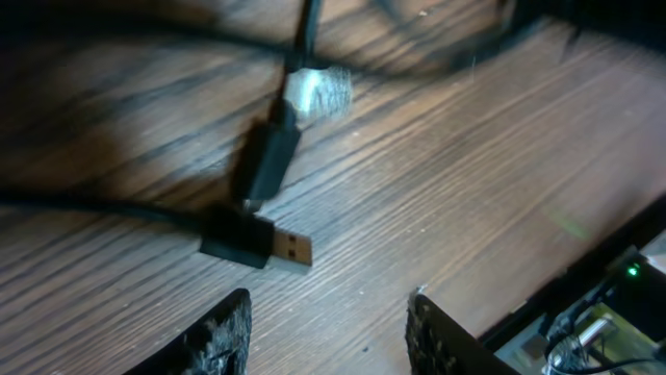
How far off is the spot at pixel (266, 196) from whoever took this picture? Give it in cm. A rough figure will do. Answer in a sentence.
From the viewpoint of this photo, the spot at pixel (266, 196) is 10 cm away.

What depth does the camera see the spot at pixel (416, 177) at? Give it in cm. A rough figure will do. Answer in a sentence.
Seen from the camera, the spot at pixel (416, 177) lies at a depth of 13 cm.

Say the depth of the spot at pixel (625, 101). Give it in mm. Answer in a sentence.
The camera is separated from the spot at pixel (625, 101) by 192 mm.

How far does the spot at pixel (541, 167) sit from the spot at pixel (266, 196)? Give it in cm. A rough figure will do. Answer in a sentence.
The direct distance between the spot at pixel (266, 196) and the spot at pixel (541, 167) works out to 16 cm.

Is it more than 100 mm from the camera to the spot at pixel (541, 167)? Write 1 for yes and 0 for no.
1

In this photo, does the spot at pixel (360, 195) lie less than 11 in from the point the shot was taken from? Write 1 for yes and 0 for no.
1

